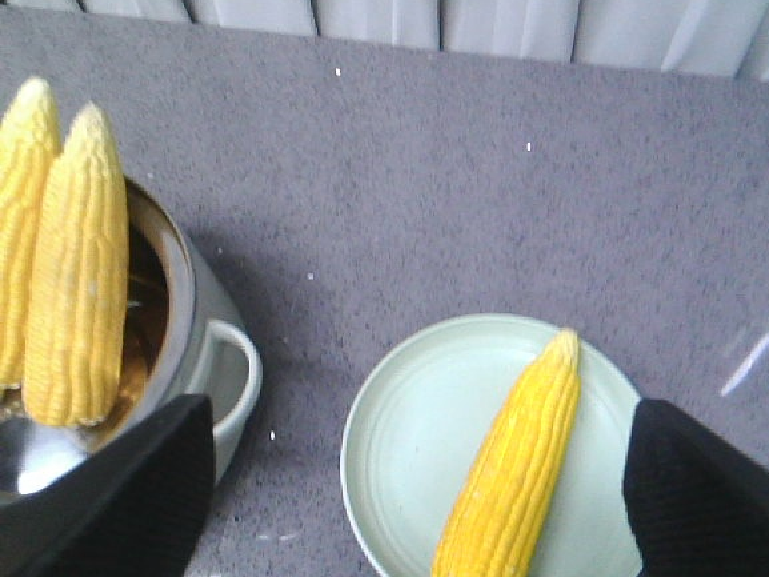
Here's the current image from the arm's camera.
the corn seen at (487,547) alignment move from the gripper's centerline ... right: 3 cm; down: 19 cm
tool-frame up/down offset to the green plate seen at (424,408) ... down: 17 cm
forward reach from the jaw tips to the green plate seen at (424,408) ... 28 cm
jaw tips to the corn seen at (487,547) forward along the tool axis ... 18 cm
